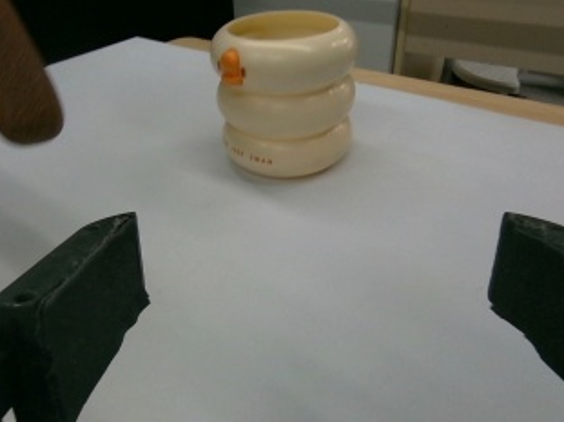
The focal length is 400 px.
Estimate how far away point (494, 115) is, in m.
0.364
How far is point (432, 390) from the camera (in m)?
0.167
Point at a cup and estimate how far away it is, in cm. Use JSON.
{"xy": [282, 51], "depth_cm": 23.7}
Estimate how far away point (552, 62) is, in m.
1.197
